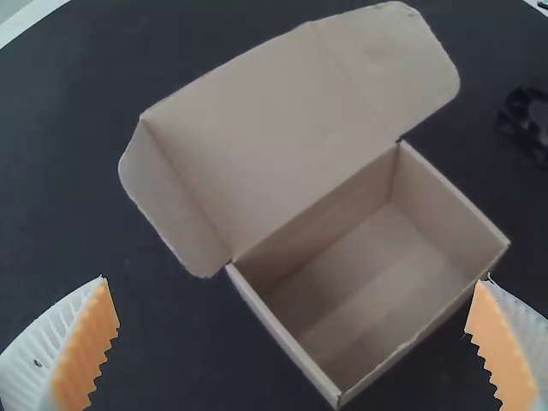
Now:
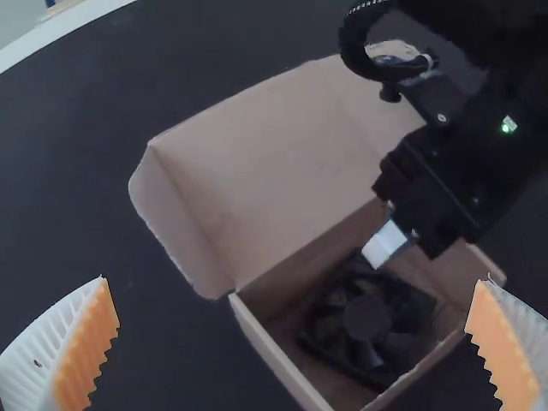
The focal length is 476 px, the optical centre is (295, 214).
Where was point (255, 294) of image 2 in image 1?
[253, 263]
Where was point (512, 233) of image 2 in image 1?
[512, 193]
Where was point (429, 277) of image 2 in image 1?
[428, 239]
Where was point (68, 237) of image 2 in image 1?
[66, 212]
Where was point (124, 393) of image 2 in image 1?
[128, 368]
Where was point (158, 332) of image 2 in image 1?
[159, 304]
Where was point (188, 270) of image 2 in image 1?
[183, 248]
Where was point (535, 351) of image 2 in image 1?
on the gripper
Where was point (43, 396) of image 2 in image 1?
on the gripper
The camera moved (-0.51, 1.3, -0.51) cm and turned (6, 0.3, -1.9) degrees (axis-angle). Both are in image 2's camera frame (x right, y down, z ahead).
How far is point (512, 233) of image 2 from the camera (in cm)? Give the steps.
In image 1: (512, 193)
Lens distortion: too large to triangulate
Depth: about 46.2 cm
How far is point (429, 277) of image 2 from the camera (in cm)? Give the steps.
In image 1: (428, 239)
Lens distortion: too large to triangulate
Depth: about 42.7 cm
